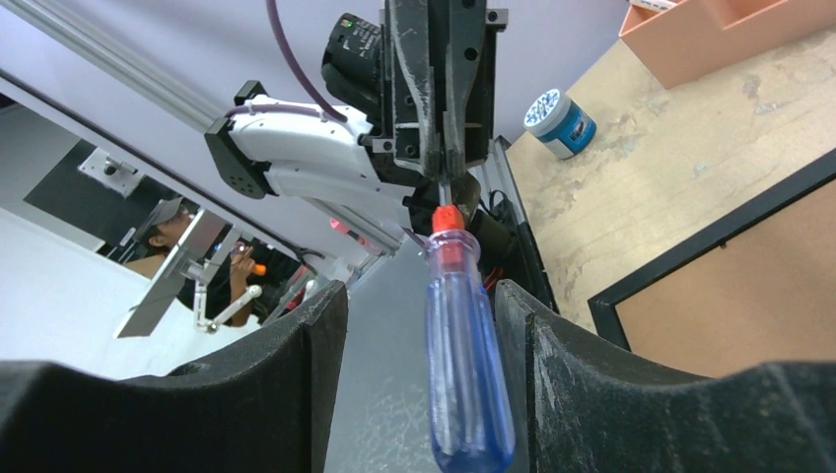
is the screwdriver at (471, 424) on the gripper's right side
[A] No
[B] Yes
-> [B]
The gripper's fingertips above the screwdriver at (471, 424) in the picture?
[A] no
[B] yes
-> [B]
